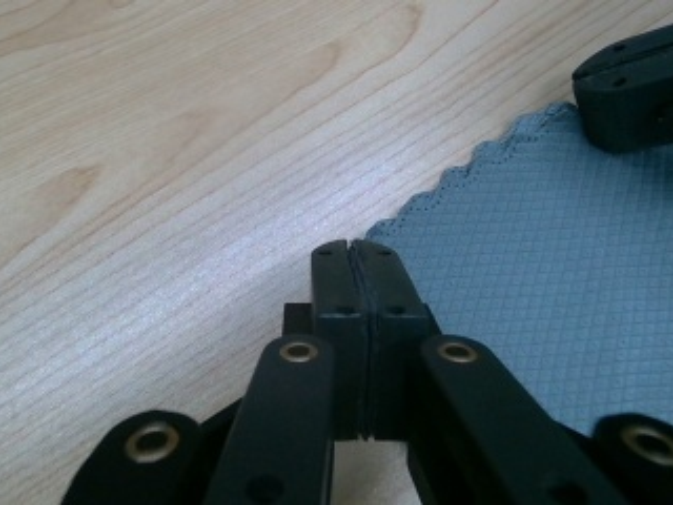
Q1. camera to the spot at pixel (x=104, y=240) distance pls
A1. 11.3 centimeters

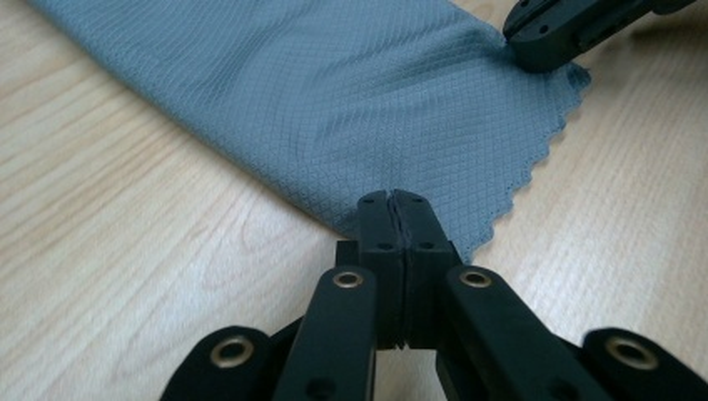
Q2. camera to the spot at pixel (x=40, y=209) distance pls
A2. 11.7 centimeters

